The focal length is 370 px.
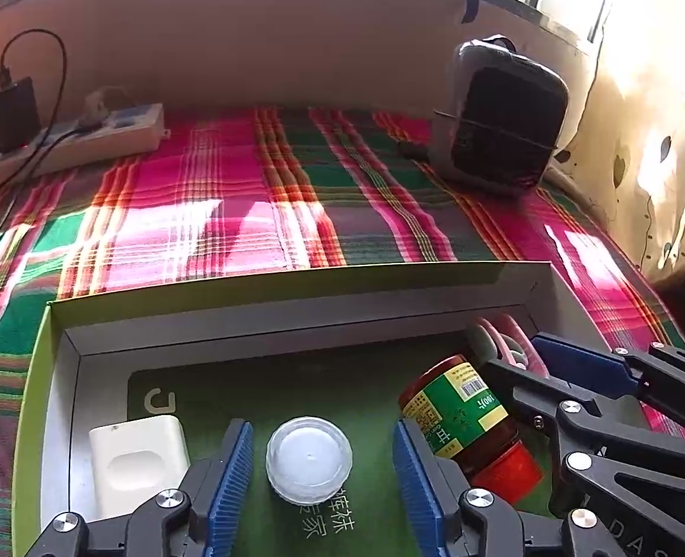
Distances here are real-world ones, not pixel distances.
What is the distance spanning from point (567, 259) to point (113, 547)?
0.333 meters

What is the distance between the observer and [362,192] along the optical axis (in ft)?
0.885

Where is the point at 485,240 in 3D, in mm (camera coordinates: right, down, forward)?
(105, -31, 255)

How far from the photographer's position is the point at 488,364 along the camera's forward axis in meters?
0.140

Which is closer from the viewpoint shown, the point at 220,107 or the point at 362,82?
the point at 220,107

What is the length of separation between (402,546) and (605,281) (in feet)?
0.927

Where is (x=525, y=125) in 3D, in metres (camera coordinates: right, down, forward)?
(0.157, -0.136, 0.268)

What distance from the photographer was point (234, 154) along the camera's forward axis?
287 millimetres

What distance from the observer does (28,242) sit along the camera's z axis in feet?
0.577

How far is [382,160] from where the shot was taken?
0.322m

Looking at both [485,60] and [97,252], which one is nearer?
[97,252]

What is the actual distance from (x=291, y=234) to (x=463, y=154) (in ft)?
0.568

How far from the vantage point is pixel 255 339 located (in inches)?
5.87

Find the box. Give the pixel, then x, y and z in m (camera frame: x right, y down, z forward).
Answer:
[298,293], at (-0.017, 0.006, 0.143)

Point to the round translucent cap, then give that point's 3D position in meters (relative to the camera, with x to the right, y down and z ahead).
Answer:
(309, 460), at (-0.010, 0.055, 0.102)

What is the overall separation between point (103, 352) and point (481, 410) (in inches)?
5.91

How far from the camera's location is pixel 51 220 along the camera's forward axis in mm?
194

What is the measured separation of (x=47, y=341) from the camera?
10.0 centimetres

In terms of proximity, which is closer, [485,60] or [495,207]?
[485,60]
